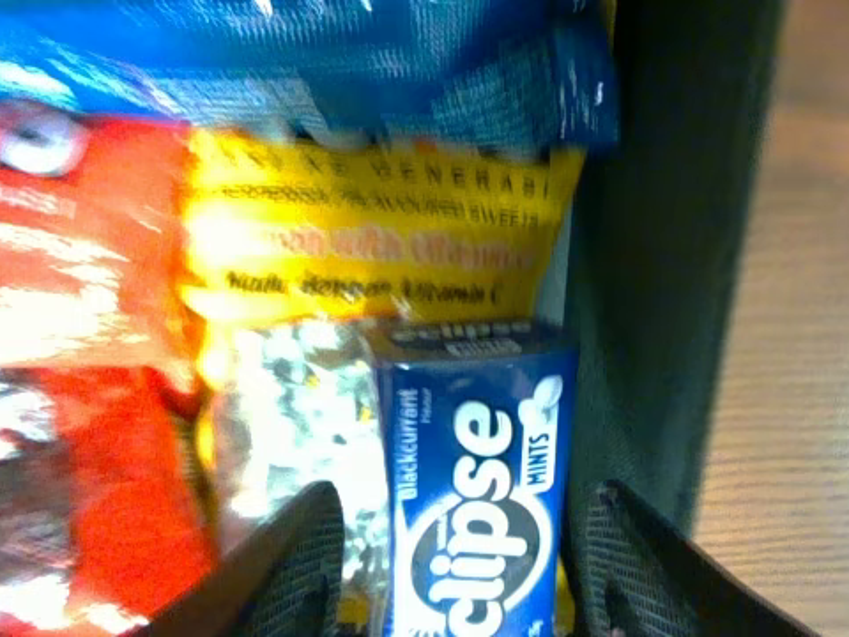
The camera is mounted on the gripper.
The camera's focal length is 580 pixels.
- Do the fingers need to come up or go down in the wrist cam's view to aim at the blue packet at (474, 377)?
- Up.
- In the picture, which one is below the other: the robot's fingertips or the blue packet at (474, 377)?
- The robot's fingertips.
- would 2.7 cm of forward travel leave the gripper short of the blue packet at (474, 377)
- No.
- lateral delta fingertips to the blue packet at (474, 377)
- 0.3 cm right.
